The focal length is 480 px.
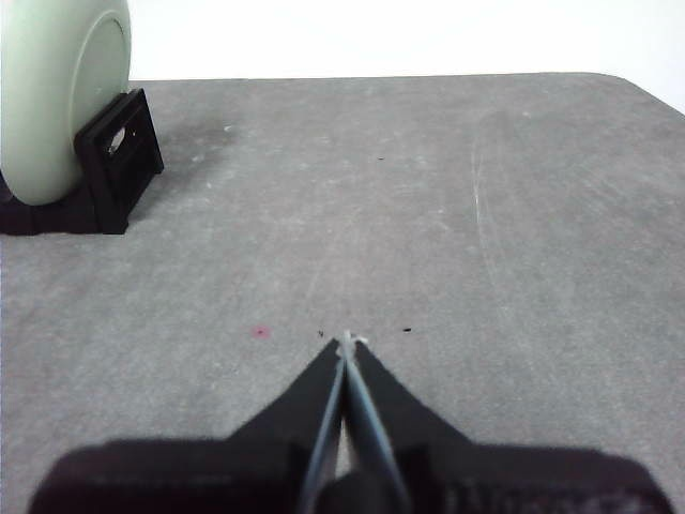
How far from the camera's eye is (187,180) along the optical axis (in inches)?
17.65

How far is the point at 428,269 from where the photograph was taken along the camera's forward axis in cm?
33.6

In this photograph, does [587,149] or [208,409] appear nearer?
[208,409]

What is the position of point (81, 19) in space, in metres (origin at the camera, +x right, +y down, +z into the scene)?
(-0.170, -0.149, 0.306)

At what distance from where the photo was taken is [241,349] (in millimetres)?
277

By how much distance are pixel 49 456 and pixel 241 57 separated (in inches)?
23.34

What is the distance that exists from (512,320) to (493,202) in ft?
0.475

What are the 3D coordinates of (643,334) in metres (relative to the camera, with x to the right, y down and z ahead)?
(0.171, 0.046, 0.283)

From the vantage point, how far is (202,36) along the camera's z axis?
0.666m

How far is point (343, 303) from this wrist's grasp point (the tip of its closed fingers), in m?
0.175

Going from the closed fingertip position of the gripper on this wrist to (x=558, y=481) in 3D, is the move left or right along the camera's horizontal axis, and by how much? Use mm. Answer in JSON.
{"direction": "right", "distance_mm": 23}

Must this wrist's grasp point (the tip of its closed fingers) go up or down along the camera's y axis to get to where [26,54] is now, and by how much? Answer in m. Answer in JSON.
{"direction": "up", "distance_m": 0.142}

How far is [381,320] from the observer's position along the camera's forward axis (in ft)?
0.970

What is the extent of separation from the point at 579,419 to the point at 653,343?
0.078 meters

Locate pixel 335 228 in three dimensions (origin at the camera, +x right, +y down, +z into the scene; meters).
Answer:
(-0.012, -0.021, 0.379)

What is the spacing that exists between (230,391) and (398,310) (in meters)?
0.112

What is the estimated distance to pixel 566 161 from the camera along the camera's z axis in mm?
471

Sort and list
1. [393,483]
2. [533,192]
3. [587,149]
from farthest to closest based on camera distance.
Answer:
1. [587,149]
2. [533,192]
3. [393,483]

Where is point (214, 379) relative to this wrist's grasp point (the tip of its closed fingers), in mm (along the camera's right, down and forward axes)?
(-73, 41, 126)

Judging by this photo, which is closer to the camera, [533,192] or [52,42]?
[52,42]

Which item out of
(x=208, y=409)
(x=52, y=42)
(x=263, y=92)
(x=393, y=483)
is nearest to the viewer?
(x=393, y=483)

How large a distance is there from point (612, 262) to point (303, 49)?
1.687 ft

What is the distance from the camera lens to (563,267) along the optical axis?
336 mm

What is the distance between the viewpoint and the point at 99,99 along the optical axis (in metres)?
0.373

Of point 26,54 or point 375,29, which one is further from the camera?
point 375,29

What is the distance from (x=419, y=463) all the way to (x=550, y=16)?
2.418 feet

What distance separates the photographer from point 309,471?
75 millimetres
